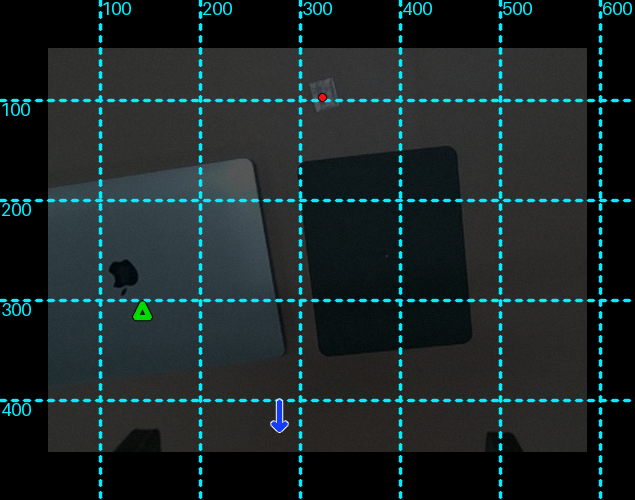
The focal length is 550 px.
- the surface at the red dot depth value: 552 millimetres
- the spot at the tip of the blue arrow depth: 611 millimetres
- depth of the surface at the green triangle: 594 millimetres
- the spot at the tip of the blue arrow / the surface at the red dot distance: 359 millimetres
